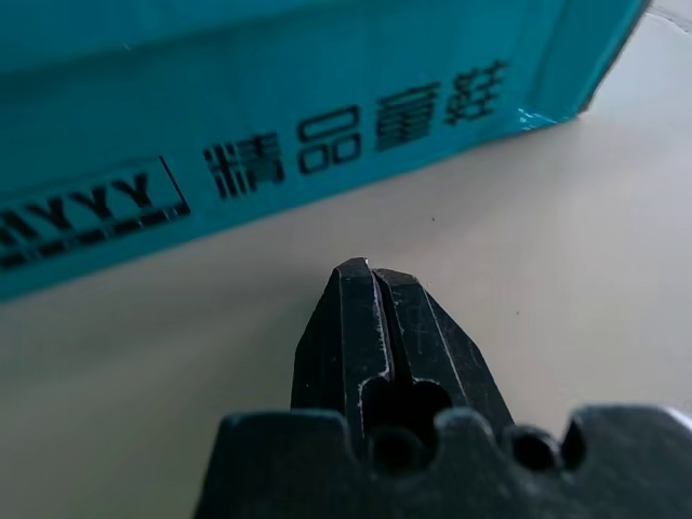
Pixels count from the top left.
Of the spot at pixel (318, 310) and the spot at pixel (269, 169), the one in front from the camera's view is the spot at pixel (318, 310).
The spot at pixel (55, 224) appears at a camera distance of 0.097 meters.
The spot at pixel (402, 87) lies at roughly 0.110 meters from the camera.
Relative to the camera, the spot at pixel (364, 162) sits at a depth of 0.126 meters.
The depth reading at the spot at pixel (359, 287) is 0.077 meters.
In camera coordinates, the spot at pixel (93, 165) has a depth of 0.090 meters.
